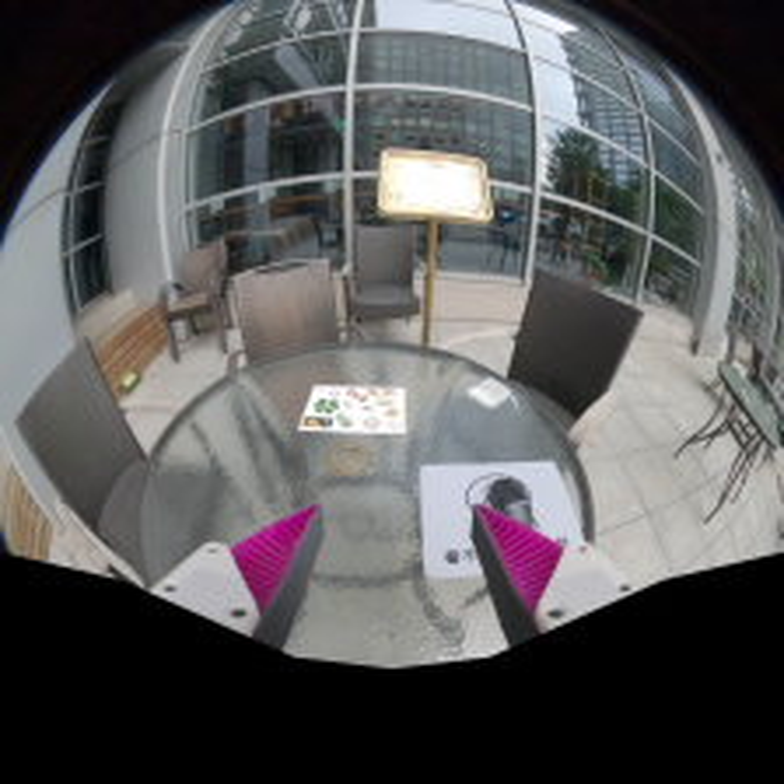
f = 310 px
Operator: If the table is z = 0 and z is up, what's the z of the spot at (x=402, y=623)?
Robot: It's 0.0 cm up.
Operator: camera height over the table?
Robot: It's 42.0 cm up.
